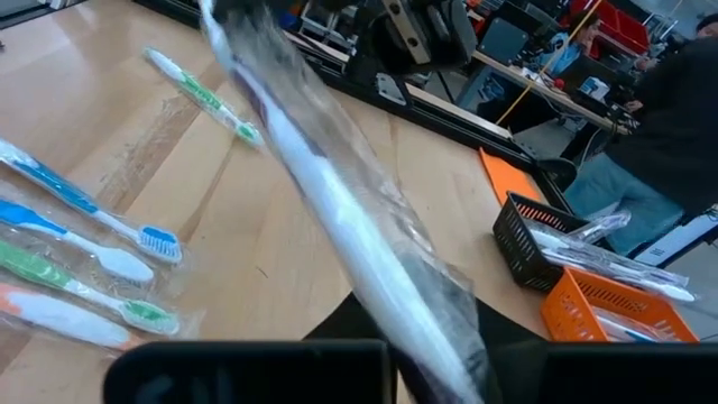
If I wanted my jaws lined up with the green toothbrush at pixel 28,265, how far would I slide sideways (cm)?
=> Taken left-right from the claw, the green toothbrush at pixel 28,265 is located 19.2 cm to the left.
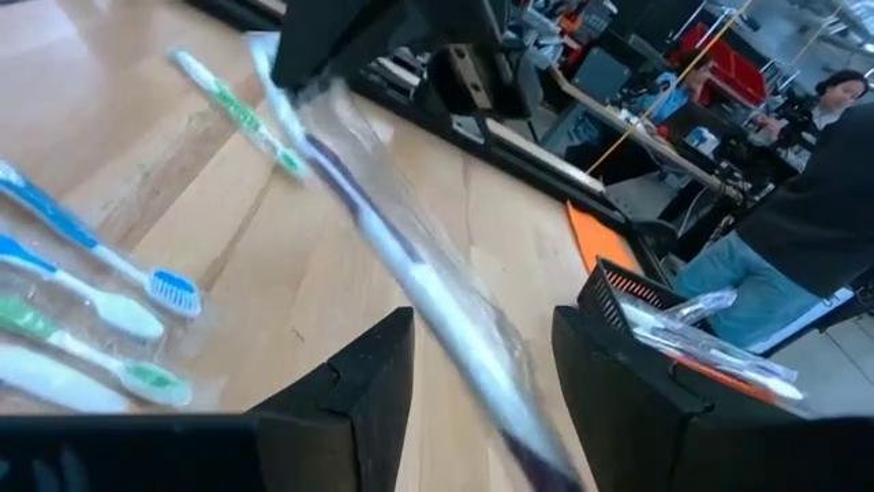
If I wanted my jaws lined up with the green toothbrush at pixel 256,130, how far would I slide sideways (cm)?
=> Taken left-right from the claw, the green toothbrush at pixel 256,130 is located 17.0 cm to the left.
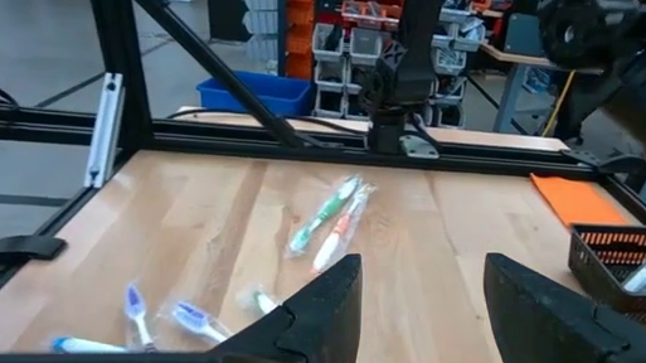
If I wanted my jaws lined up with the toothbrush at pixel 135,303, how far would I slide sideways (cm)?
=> Taken left-right from the claw, the toothbrush at pixel 135,303 is located 21.4 cm to the left.
